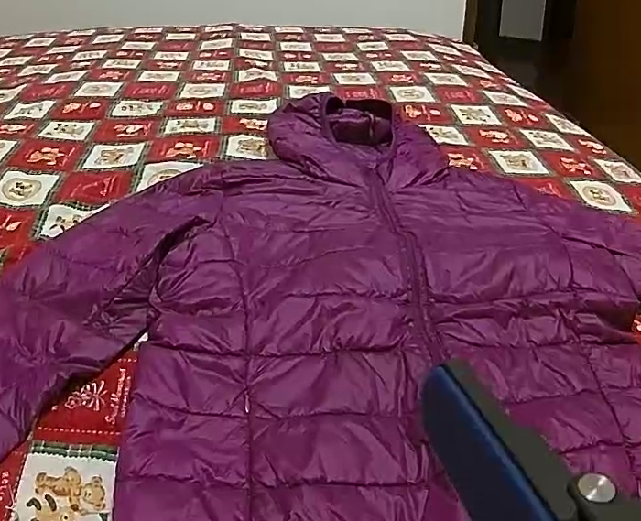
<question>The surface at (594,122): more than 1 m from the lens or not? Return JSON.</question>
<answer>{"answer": true}</answer>
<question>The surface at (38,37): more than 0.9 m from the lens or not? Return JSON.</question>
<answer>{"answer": true}</answer>
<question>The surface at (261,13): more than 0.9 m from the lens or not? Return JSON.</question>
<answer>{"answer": true}</answer>
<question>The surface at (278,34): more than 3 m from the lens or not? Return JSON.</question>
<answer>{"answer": false}</answer>
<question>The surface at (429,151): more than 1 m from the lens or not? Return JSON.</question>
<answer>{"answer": false}</answer>
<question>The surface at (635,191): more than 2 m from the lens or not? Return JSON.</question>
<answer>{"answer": false}</answer>
